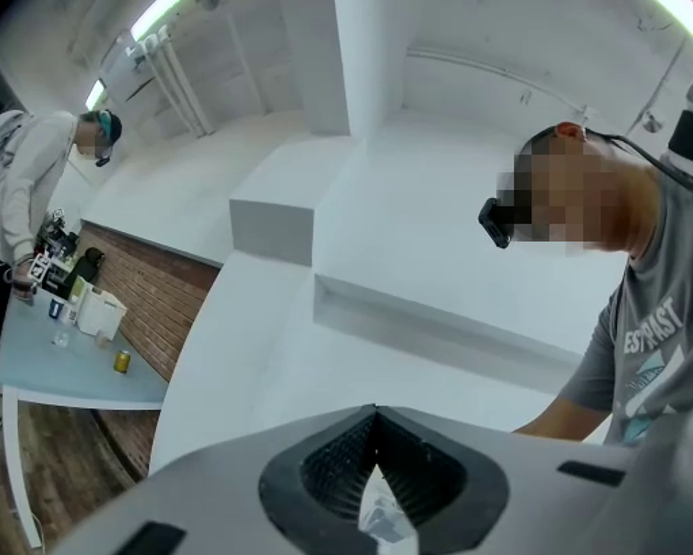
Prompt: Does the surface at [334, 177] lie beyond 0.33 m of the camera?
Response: yes

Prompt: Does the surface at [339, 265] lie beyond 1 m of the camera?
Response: no

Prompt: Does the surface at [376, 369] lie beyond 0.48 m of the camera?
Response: yes

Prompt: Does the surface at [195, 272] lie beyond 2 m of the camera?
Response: no

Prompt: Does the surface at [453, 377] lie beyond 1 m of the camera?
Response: no

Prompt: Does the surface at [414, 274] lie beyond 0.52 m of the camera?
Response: yes

